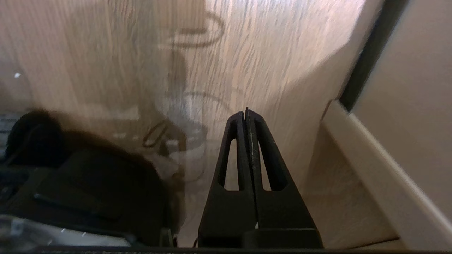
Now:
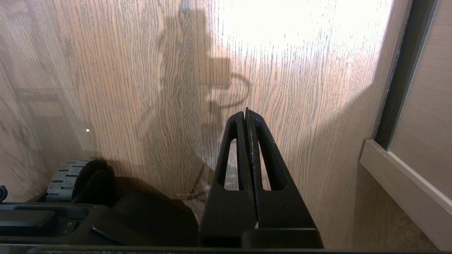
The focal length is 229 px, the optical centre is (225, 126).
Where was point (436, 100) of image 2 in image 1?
[407, 68]
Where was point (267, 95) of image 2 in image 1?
[237, 47]
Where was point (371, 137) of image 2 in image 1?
[337, 98]
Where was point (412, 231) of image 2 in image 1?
[354, 180]
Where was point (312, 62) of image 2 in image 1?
[291, 11]
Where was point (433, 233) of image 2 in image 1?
[377, 191]
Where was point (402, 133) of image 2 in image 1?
[367, 97]
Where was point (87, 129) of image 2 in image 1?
[17, 74]
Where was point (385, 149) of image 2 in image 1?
[349, 111]
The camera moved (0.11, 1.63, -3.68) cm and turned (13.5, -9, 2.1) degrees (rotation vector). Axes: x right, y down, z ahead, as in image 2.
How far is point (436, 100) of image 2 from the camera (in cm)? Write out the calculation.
Same point in image 1: (407, 68)
Lens distortion: too large to triangulate
Depth by eye ~ 33.4 cm
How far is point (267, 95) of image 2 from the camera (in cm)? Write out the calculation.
Same point in image 1: (237, 47)
Lens distortion: small
With the camera's turn undone = (237, 47) rotated by (-13.5, 9, -2.1) degrees = (270, 102)
Parallax in y = 102 - 95 = 7 px, too small to triangulate
Depth by eye ~ 46.8 cm
